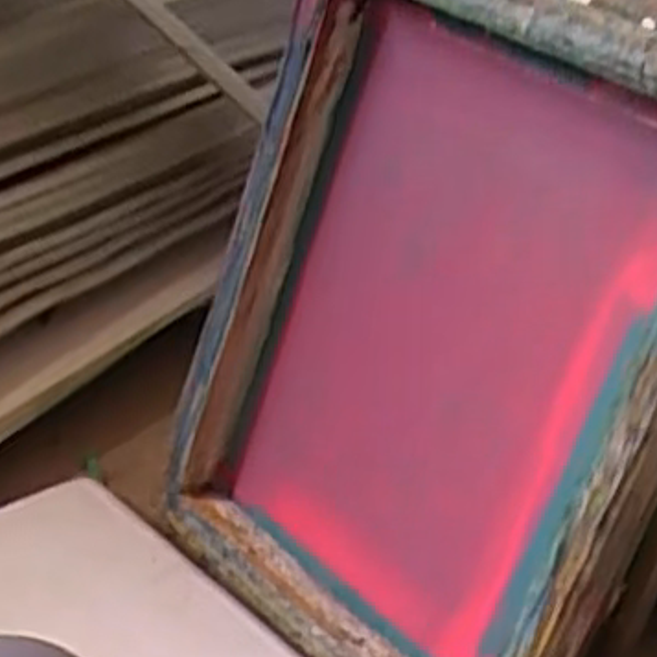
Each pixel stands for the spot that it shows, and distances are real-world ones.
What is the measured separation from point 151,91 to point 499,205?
17.24 inches

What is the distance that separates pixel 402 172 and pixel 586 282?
0.159 metres

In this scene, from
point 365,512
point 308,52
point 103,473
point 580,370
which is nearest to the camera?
point 580,370

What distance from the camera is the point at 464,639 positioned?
72.3 cm

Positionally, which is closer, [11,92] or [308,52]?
[308,52]

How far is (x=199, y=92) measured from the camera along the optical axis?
1.018 meters

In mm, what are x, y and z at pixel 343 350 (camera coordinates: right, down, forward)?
(11, 16, 776)

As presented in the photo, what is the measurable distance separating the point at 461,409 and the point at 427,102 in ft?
0.648

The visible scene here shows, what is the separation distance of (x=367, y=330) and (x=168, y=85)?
1.234ft

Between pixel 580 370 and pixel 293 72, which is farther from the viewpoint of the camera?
pixel 293 72

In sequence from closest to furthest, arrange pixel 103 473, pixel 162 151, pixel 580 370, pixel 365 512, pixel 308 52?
1. pixel 580 370
2. pixel 308 52
3. pixel 365 512
4. pixel 103 473
5. pixel 162 151

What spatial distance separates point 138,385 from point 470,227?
1.227 feet

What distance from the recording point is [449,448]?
29.41 inches

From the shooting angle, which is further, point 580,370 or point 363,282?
point 363,282

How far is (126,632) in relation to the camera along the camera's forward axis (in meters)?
0.740

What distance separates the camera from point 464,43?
0.663m

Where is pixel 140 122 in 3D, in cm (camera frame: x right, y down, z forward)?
(-16.6, -18.4, 103.3)

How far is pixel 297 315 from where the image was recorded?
0.791m

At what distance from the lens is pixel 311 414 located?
79.1cm

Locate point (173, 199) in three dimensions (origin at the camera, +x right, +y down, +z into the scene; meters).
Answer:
(-0.138, -0.115, 1.034)

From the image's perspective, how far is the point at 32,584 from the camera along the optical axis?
2.494 feet

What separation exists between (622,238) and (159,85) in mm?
541

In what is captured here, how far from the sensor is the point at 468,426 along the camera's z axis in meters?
0.726
